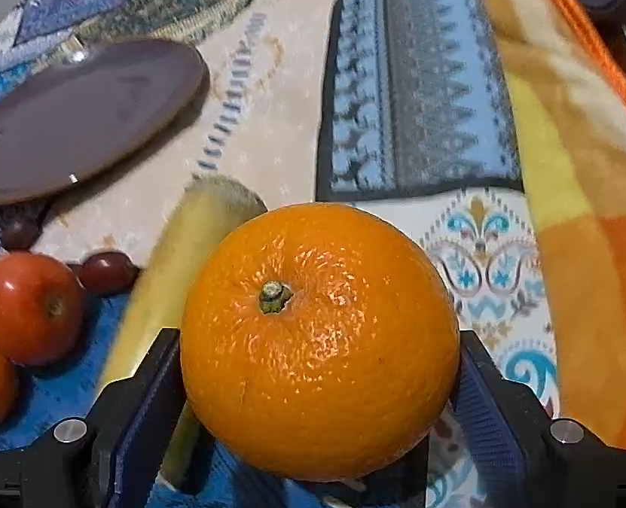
proximity winner point <236, 421> vs point <370, 176>: Point <236, 421>
point <358, 10> distance to camera: 9.6 inches
Euclidean distance point <384, 76> to point <236, 421>: 7.1 inches
depth at point <384, 76>: 8.4 inches
point <493, 257>-point <355, 313> closer to camera: Point <355, 313>
point <311, 241> distance from lens: 3.8 inches
point <358, 10> ↔ point <355, 313> distance: 8.7 inches
